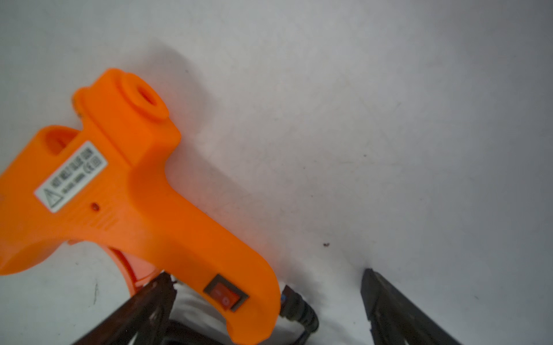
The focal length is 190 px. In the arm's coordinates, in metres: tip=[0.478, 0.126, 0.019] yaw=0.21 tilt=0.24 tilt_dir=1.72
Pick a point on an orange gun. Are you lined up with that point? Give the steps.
Orange gun: at (85, 187)
Spot straight below the gripper: (271, 282)
Gap right in the image: about -0.063 m
Gap up in the image: about 0.051 m
Image right, in the arm's axes = (cos(yaw), sin(yaw)) = (cos(0.21), sin(0.21)) = (0.978, 0.208)
Image up, in the arm's axes = (-sin(yaw), cos(yaw)) = (-0.208, 0.978)
Move = gap right * image right + gap up * image up = -0.063 * (0.978, 0.208) + 0.051 * (-0.208, 0.978) = (-0.072, 0.037) m
Goal = tip + move = (0.478, 0.126) + (-0.072, 0.037) = (0.406, 0.163) m
Length of the move = sqrt((-0.072)^2 + 0.037^2) = 0.081 m
Lined up (within 0.02 m)? 0.081 >= 0.02, so no
